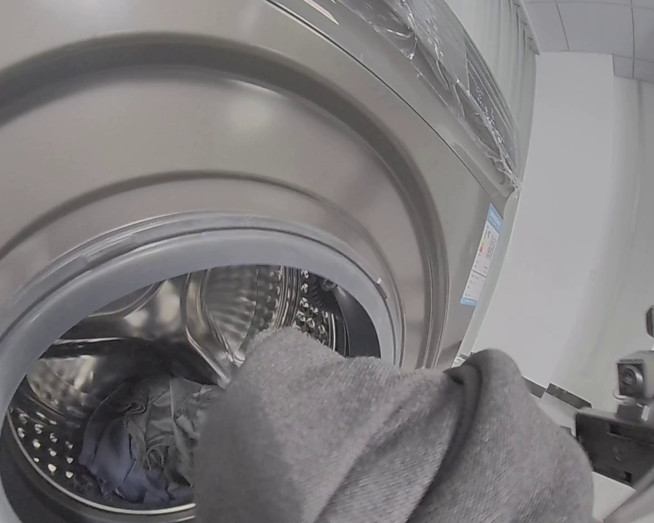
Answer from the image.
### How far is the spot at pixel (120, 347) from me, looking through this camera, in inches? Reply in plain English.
The spot at pixel (120, 347) sits 13.1 inches from the camera.

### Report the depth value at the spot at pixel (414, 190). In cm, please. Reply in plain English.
The camera is separated from the spot at pixel (414, 190) by 19.4 centimeters.

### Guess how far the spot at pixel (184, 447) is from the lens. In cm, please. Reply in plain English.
From where the picture was taken, the spot at pixel (184, 447) is about 24.9 centimeters away.

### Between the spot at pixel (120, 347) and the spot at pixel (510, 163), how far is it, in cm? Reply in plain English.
The segment joining the spot at pixel (510, 163) and the spot at pixel (120, 347) has a length of 53.6 centimeters.

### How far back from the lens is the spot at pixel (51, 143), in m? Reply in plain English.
The spot at pixel (51, 143) appears at a camera distance of 0.070 meters.

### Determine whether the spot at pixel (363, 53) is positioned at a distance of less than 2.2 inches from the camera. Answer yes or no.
No

